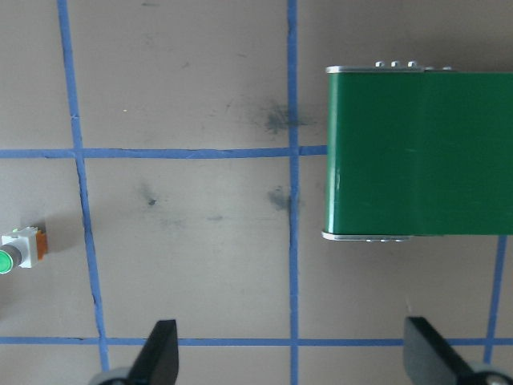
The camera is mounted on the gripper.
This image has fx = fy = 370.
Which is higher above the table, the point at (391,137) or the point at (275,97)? point at (391,137)
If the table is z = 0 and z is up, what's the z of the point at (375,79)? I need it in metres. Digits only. 0.069
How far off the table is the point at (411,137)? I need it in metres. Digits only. 0.069
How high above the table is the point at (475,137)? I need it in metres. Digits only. 0.069
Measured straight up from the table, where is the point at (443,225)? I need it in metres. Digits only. 0.070
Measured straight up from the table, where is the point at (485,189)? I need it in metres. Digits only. 0.070
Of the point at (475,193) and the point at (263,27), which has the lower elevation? point at (263,27)
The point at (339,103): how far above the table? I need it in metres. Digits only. 0.068
